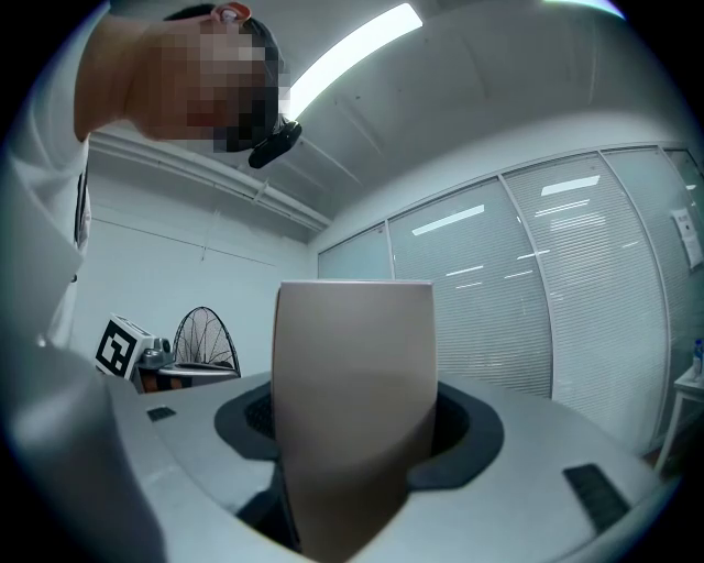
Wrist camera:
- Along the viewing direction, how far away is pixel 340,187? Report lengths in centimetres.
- 229.6 centimetres
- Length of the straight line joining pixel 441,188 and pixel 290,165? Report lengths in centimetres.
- 183.5 centimetres
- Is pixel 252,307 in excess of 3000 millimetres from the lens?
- nope
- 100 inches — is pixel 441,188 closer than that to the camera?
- yep
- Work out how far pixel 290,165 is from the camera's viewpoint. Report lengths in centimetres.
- 183.6 centimetres
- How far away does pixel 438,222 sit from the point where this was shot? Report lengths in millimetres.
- 1281 millimetres
